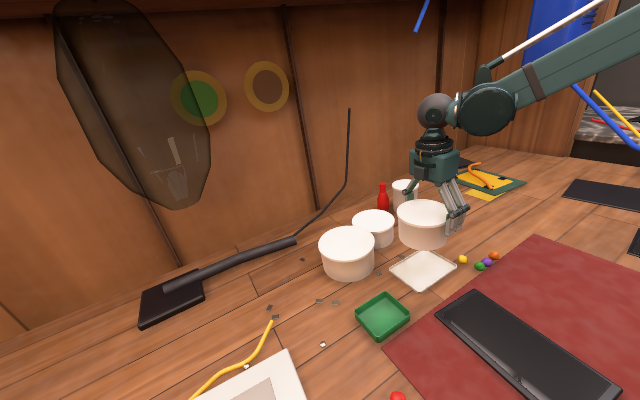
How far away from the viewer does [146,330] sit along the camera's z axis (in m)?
0.776

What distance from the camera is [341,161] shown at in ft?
4.453

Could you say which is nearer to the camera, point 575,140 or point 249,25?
point 249,25

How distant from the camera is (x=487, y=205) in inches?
43.38

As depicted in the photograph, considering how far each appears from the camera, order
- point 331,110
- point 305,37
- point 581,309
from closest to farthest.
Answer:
point 581,309 < point 305,37 < point 331,110

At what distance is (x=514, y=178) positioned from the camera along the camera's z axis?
4.203 feet

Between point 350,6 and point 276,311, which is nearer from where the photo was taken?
point 276,311

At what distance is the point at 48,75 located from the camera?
2.406 ft

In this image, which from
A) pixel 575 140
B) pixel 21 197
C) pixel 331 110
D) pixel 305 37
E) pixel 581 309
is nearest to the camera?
pixel 581 309

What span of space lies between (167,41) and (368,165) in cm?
106.4

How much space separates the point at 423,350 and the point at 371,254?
30.0 centimetres

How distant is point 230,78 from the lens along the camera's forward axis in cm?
96.7

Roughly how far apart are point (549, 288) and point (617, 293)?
0.473ft

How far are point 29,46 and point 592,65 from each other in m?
1.348

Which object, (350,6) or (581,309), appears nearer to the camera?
(581,309)

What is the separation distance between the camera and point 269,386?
567mm

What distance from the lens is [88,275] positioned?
947mm

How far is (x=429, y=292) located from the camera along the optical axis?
29.30 inches

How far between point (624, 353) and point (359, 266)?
1.952 feet

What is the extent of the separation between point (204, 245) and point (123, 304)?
342 millimetres

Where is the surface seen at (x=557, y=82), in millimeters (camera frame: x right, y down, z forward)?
(468, -232, 493)

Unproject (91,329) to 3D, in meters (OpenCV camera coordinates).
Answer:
(-0.743, 0.421, 0.812)

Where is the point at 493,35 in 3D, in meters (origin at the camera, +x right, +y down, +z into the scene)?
(1.037, -0.983, 1.494)
